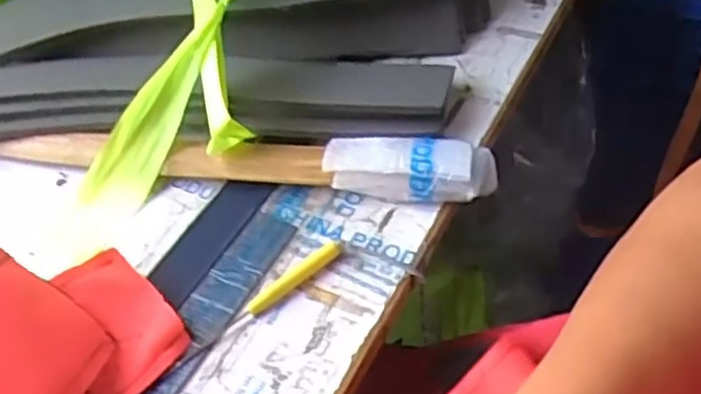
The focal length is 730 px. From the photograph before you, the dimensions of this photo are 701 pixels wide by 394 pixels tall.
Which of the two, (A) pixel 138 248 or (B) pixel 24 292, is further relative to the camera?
(A) pixel 138 248

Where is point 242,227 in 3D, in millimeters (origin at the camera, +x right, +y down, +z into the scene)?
(-78, 22, 527)

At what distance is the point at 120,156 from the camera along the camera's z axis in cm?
56.2

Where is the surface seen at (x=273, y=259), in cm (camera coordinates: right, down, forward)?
(-5.4, 4.4, 51.2)

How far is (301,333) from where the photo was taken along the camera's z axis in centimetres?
46.7

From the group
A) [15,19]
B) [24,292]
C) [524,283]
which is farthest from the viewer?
[524,283]

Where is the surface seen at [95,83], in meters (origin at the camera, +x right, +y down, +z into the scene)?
(-0.214, -0.095, 0.618)

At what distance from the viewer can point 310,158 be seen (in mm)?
537

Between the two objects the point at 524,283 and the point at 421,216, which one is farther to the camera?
the point at 524,283

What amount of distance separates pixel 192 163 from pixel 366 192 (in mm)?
135

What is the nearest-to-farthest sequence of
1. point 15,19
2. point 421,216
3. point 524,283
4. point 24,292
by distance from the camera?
point 24,292 < point 421,216 < point 15,19 < point 524,283

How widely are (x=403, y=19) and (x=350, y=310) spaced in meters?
0.27

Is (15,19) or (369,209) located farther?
(15,19)

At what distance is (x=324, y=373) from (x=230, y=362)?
0.06 meters

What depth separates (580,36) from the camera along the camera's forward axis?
84.1cm

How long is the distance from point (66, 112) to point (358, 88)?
0.773 feet

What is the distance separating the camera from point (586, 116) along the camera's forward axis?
857mm

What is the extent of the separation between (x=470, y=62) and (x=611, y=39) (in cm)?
30.7

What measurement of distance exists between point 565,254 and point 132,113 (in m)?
0.68

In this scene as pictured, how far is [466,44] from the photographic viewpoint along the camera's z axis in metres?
0.64

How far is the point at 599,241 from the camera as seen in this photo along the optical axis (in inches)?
40.48

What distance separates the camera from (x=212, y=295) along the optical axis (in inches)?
19.30

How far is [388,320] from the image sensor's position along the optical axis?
471mm
